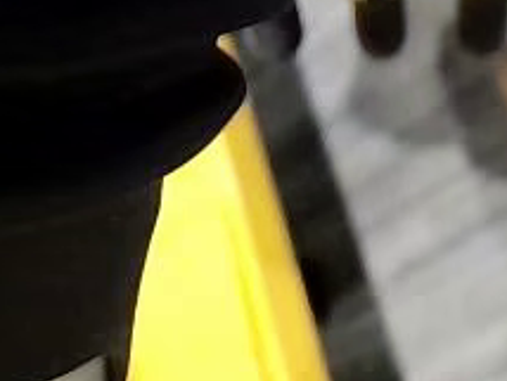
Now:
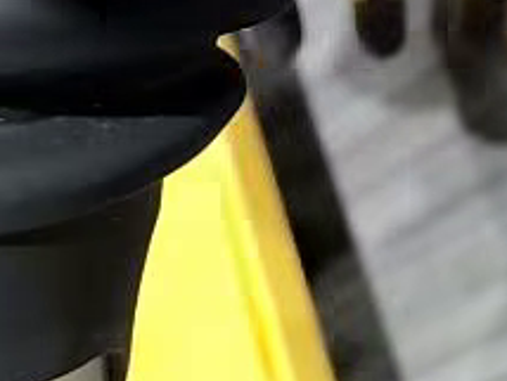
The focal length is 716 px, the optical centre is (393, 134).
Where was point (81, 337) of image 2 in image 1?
on the gripper
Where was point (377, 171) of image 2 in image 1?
[389, 204]
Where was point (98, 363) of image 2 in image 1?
on the gripper
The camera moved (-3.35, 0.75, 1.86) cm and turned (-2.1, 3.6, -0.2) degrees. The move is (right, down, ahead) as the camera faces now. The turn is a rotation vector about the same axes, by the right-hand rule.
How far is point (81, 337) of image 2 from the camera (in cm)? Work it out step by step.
Same point in image 1: it moves with the camera, so can't triangulate
Depth ≈ 7.1 cm
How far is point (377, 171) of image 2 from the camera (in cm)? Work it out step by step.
Same point in image 1: (389, 204)
Lens distortion: small
Without the rotation = (389, 204) rotated by (2.1, -3.6, 0.2) degrees = (344, 178)
Shift in x = 344 − 377 = -33 px
Pixels from centre = 344 − 393 = -49 px
Depth = (focal length × move right − pixels from centre × move ahead) ÷ shift = (716 × (-3.35) − (-49) × 1.86) ÷ (-33) = (-2398.6 − (-91.14)) ÷ (-33) = -2307.46 ÷ (-33) = 69.9 cm
